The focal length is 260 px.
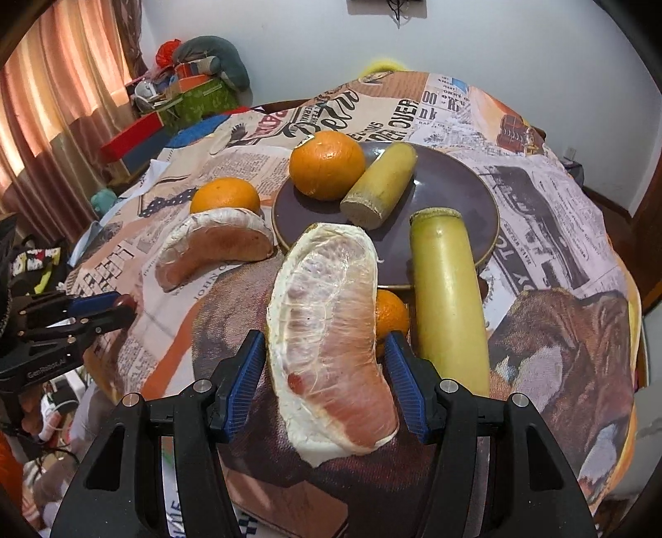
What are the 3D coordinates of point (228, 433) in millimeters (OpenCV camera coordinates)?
(-29, 48, 62)

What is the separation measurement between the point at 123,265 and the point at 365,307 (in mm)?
254

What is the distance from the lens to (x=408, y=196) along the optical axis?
213mm

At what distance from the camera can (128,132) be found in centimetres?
68.3

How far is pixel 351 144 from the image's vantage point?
0.197 metres

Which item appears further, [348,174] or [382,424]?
[348,174]

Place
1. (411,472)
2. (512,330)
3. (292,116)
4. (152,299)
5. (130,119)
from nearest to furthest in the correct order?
(411,472), (512,330), (152,299), (292,116), (130,119)

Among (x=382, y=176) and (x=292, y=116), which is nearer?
(x=382, y=176)

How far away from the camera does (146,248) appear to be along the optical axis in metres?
0.221

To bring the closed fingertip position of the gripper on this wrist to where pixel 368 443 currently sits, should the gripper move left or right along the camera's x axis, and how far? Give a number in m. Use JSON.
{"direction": "right", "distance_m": 0.020}

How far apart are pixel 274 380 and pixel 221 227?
0.109m

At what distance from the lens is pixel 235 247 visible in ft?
0.587

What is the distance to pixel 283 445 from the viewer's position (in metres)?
0.105

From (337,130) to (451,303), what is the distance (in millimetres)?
374

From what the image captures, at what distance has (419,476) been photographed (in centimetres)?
8.8

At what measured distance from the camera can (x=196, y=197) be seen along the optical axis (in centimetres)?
19.2

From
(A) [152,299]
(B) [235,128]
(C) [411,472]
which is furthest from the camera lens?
(B) [235,128]

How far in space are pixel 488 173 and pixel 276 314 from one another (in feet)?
0.882

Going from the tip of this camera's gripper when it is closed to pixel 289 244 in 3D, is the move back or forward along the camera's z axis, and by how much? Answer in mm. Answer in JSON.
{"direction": "forward", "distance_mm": 53}

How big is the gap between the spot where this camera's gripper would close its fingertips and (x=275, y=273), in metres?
0.073

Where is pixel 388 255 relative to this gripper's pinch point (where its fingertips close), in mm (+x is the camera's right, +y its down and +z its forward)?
(45, -50, 49)

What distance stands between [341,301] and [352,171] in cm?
13.0

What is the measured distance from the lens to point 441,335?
0.343 feet

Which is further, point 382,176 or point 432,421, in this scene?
point 382,176

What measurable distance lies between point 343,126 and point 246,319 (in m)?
0.380

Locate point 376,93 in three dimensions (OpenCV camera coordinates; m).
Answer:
(0.118, -0.404, 0.459)

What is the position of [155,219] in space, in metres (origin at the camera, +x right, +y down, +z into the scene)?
(-0.193, -0.063, 0.245)
